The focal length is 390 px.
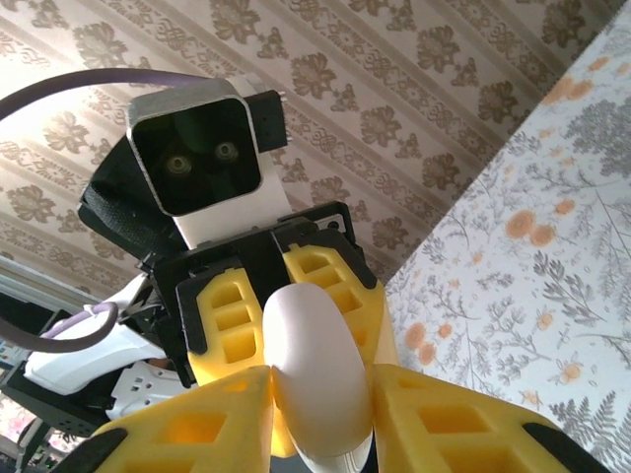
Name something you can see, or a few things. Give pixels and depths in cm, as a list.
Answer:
- case [314,355]: 8.4 cm

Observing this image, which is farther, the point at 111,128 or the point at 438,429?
the point at 111,128

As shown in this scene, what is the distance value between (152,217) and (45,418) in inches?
12.99

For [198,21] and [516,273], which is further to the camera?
[198,21]

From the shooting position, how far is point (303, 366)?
0.271 ft

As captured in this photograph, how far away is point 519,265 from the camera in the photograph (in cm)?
44.7

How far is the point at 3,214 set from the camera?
24.86 inches

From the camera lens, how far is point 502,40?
0.591 m

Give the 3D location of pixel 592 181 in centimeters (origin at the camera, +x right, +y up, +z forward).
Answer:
(30.1, 6.0, 41.9)

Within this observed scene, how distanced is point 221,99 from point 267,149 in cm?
3.3

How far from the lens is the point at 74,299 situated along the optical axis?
2.270 feet

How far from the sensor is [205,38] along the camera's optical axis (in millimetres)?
554

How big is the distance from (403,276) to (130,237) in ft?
1.625

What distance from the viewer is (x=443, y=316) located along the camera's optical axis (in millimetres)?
512

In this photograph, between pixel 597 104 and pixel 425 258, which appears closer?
pixel 597 104

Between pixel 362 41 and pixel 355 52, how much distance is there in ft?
0.059

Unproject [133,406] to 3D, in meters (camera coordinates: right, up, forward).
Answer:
(-0.195, -0.180, 0.402)

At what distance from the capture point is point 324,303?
9.5 centimetres
